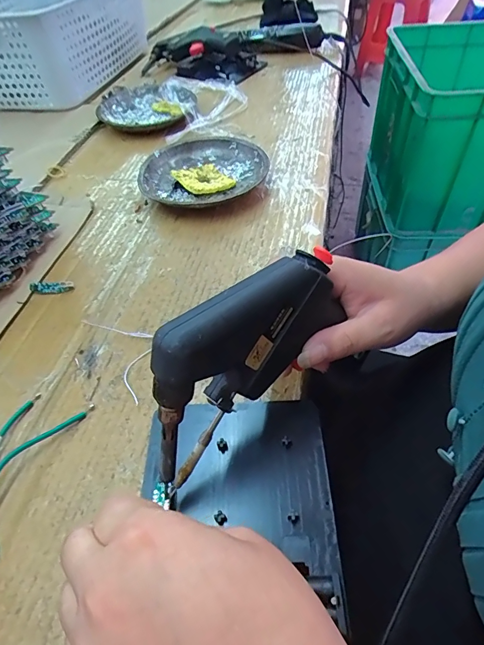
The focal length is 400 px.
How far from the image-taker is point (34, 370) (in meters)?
0.32

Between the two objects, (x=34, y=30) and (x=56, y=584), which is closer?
(x=56, y=584)

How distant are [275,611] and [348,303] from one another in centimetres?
17.8

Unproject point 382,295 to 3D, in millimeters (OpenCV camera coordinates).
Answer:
(89, -17, 254)

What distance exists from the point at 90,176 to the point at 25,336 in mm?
276

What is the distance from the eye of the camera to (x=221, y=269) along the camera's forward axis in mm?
377

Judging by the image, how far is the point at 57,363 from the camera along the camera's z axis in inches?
12.53

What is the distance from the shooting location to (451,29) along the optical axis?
1.03m

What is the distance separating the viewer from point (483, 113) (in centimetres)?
79.7

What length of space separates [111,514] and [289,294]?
131mm

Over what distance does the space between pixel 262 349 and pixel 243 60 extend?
67.0 cm

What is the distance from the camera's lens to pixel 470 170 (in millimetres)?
890

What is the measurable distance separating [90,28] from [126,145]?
222 millimetres

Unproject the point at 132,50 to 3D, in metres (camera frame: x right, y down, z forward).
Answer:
(-0.205, -0.509, 0.750)

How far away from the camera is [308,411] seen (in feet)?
0.89

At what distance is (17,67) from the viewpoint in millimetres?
606

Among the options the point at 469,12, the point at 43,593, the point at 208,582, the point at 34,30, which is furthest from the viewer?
the point at 469,12

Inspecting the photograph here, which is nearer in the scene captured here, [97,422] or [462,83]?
[97,422]

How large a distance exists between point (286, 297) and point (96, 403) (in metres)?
0.17

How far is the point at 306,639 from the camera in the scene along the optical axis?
0.13 meters

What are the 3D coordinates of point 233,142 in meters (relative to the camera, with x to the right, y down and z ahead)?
(-0.011, -0.224, 0.498)

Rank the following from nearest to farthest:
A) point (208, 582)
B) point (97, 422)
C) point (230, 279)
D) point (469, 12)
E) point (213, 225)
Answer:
point (208, 582) → point (97, 422) → point (230, 279) → point (213, 225) → point (469, 12)
